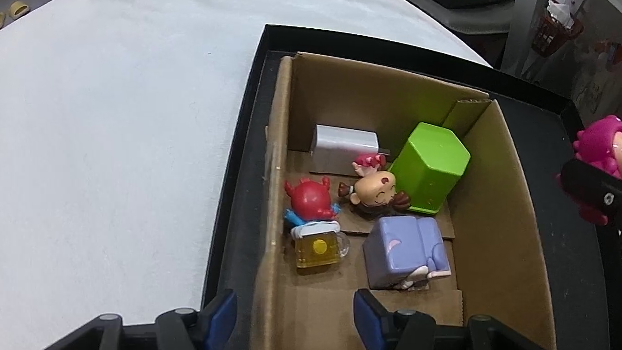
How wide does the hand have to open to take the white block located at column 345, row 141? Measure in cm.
About 4.2 centimetres
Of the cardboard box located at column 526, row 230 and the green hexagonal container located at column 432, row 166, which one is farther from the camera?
The green hexagonal container
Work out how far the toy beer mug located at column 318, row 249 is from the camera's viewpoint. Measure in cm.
About 22.1 centimetres
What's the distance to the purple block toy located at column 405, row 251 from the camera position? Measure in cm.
About 20.5 centimetres
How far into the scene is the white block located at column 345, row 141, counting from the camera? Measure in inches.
About 9.6 inches
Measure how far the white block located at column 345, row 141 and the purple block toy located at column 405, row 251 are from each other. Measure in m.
About 0.090 metres
